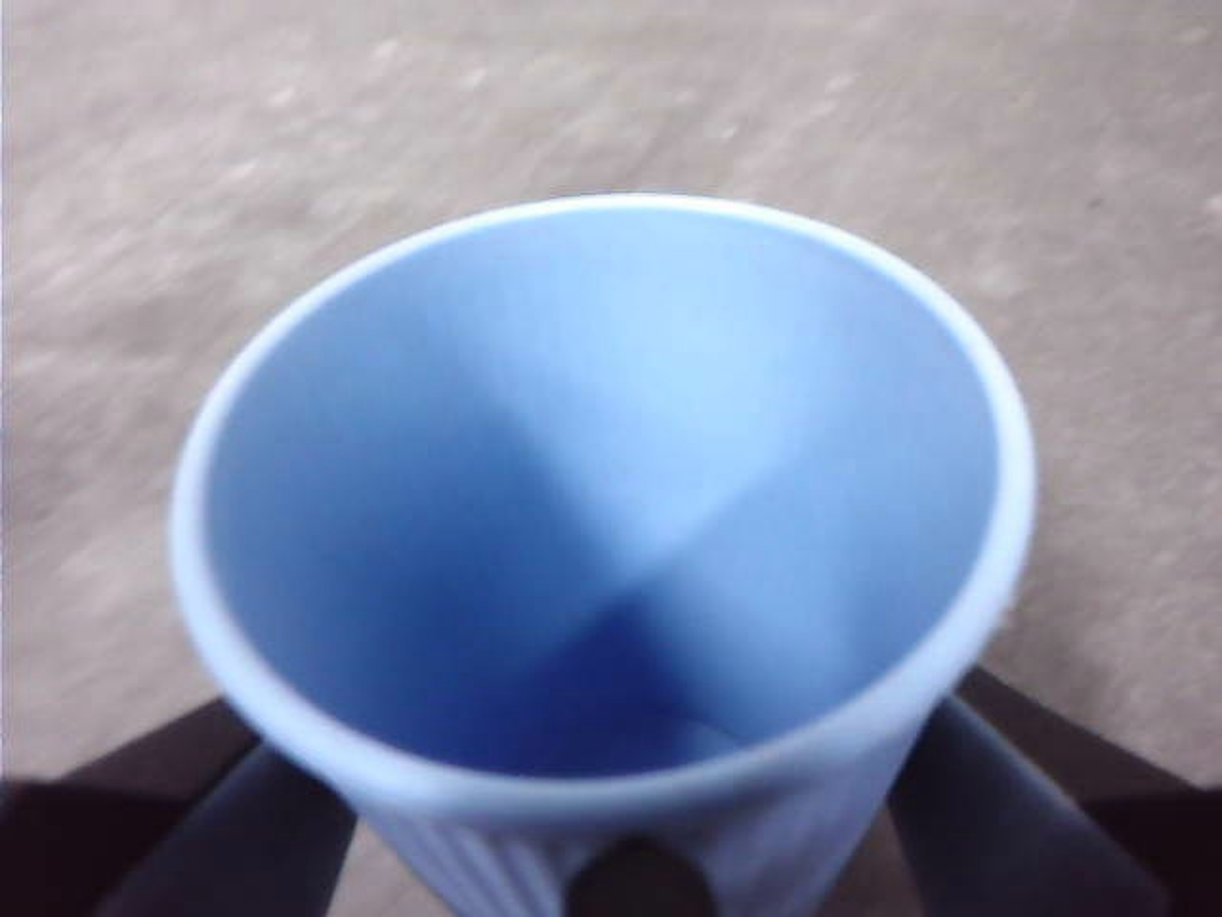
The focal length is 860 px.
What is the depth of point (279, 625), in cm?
8.6
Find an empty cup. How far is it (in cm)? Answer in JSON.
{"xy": [611, 516], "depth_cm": 14.1}
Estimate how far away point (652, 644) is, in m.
0.158
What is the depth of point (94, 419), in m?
0.275
